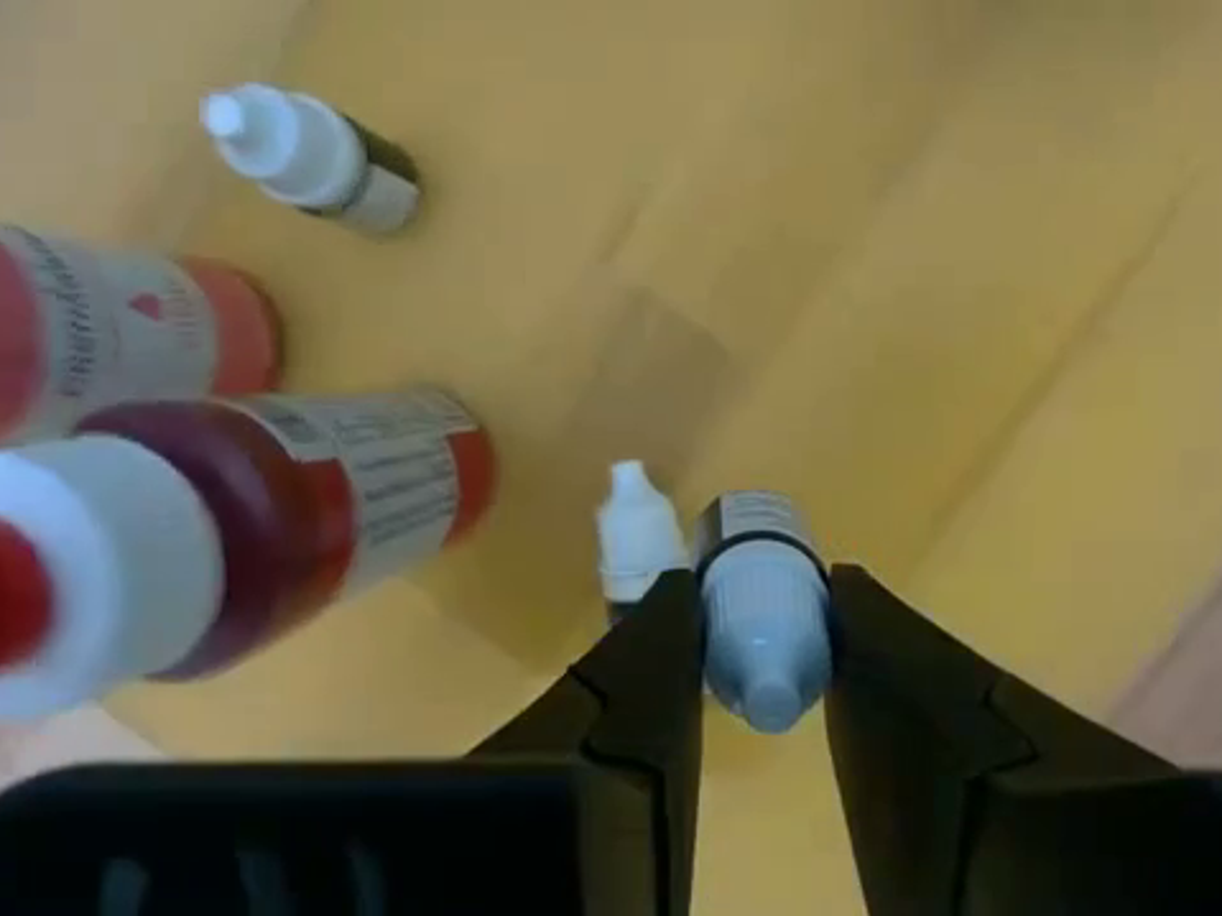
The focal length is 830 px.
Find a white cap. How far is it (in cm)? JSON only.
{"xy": [103, 506], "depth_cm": 8.8}
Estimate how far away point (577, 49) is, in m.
0.159
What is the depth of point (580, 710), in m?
0.068
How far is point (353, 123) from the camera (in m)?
0.145
